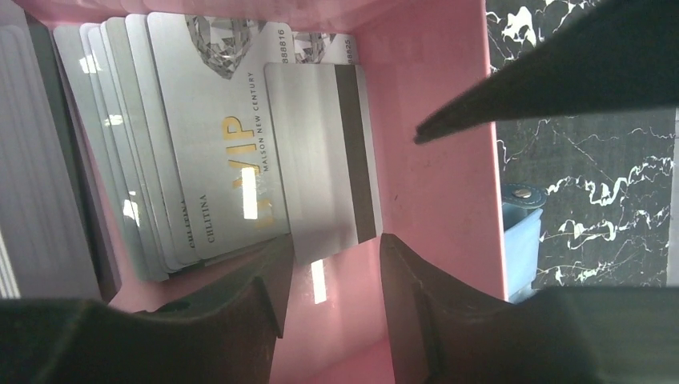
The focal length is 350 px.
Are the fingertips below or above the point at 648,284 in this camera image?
Above.
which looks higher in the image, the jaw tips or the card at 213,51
The card at 213,51.
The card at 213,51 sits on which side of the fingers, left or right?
Left.
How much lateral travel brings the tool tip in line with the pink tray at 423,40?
Right 1.6 inches.
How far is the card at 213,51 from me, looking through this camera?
Around 5.0 inches.
